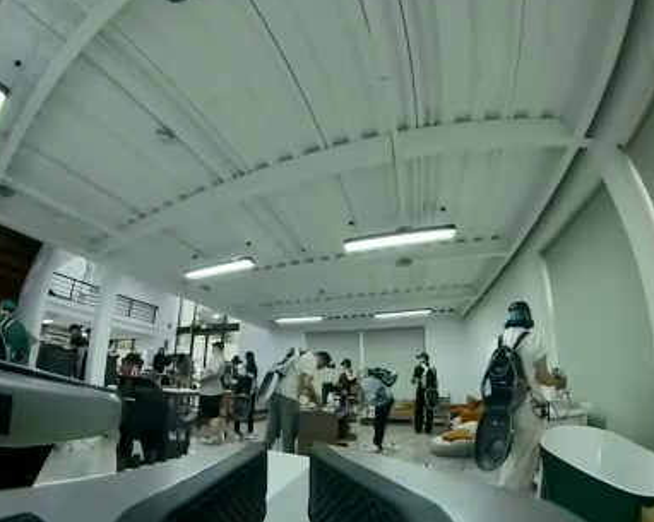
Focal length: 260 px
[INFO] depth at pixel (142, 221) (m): 2.7
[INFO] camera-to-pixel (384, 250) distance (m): 3.8
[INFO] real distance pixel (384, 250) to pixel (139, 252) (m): 3.7
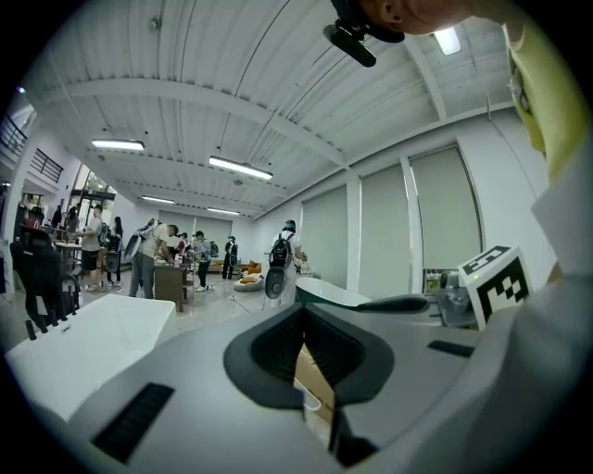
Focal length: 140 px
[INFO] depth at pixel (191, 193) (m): 3.8
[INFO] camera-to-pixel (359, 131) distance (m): 1.7
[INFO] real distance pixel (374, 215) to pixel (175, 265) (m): 3.4
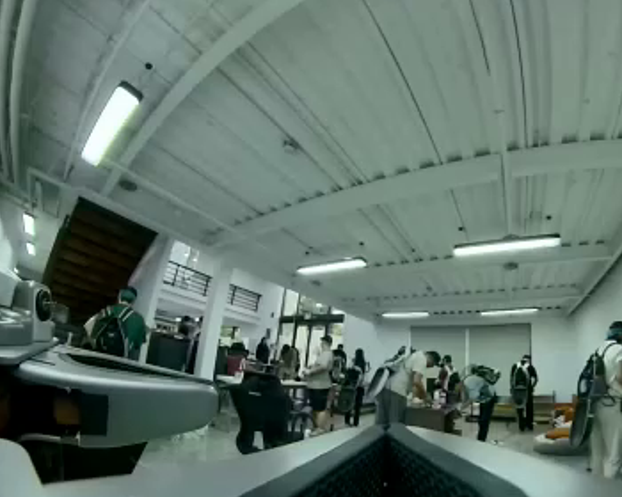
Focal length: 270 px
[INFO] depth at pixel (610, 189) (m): 1.6
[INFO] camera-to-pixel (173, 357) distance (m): 3.7
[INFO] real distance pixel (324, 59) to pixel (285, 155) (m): 1.0
